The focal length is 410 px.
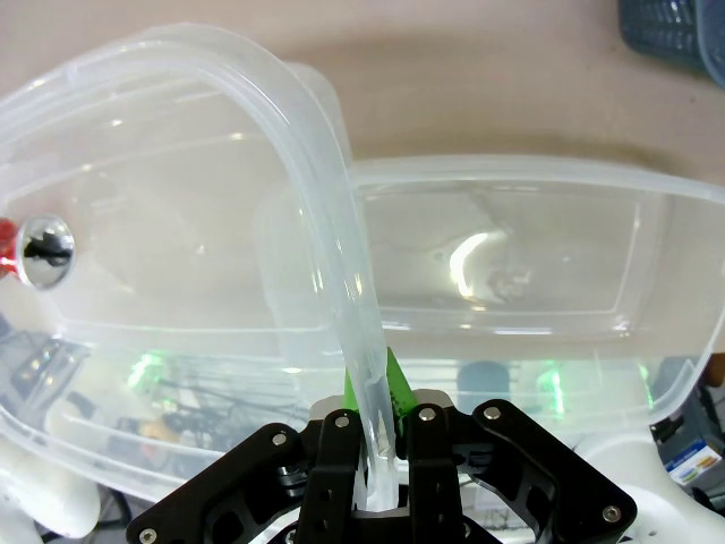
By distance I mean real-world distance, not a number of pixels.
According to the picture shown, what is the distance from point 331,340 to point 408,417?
0.303m

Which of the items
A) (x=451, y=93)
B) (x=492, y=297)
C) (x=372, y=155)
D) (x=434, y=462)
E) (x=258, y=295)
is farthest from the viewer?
(x=258, y=295)

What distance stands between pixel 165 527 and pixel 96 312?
1.634ft

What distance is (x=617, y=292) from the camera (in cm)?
32.1

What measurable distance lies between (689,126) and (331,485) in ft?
1.133

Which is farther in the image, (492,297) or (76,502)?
(76,502)

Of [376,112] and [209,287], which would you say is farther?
[209,287]

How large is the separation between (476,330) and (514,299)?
0.048m

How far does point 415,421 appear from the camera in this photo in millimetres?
107

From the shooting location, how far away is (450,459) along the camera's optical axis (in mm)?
91

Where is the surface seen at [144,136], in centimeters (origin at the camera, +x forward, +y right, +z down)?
(32.0, -19.8, -13.0)

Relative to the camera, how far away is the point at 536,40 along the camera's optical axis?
9.12 inches

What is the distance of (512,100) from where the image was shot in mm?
259

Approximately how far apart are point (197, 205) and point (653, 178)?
0.393 meters

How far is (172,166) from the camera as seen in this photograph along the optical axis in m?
0.333

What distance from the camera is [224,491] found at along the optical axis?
8.4 centimetres

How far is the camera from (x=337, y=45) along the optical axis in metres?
0.260

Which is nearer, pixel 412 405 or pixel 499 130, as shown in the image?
pixel 412 405

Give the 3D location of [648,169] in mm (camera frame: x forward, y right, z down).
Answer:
(260, 225, -87)

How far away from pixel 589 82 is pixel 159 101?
1.126ft

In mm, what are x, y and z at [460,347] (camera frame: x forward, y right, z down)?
(384, 94, 65)

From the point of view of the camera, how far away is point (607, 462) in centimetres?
37.7

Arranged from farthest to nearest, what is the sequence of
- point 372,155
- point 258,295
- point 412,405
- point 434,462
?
1. point 258,295
2. point 372,155
3. point 412,405
4. point 434,462
